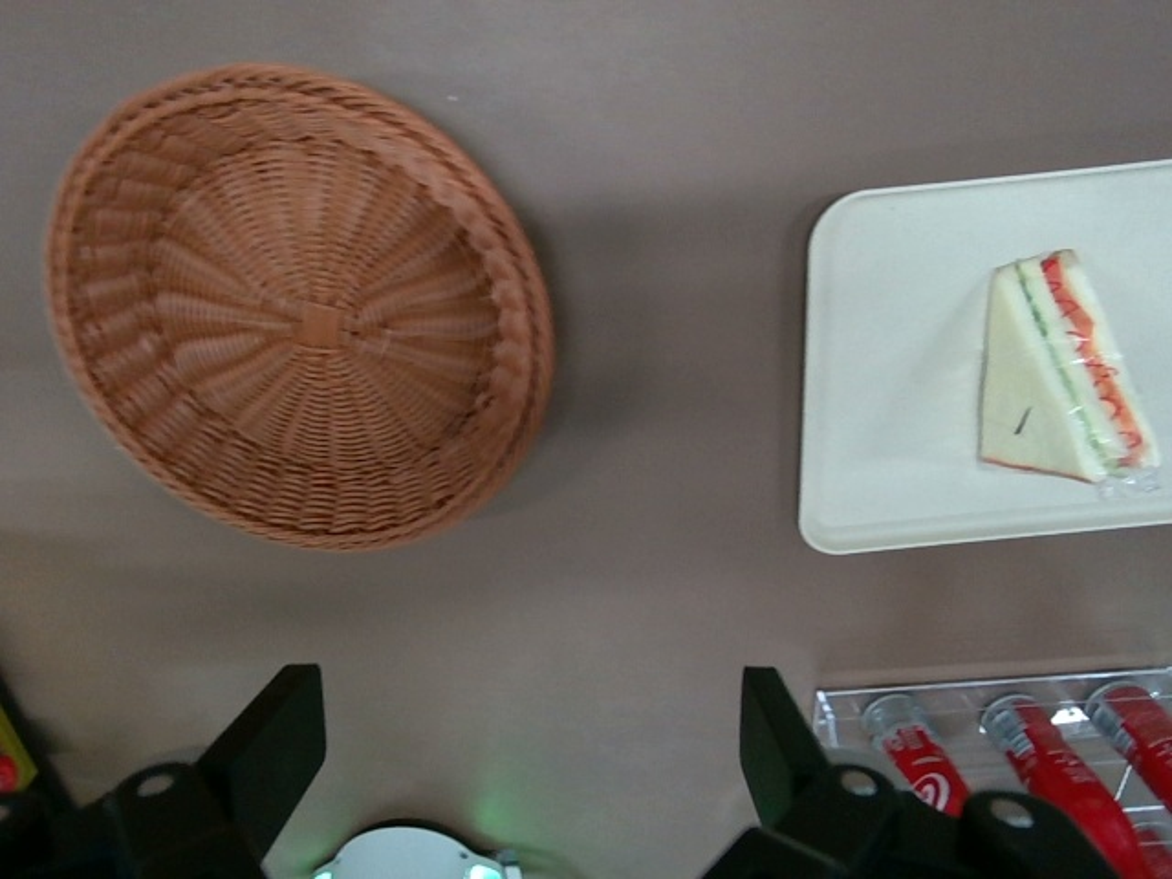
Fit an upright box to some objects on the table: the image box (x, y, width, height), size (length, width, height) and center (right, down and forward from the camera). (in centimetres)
1. brown wicker basket: [48, 64, 505, 485]; [28.1, 27.9, 6.0]; [-16.6, -6.9, 44.2] cm

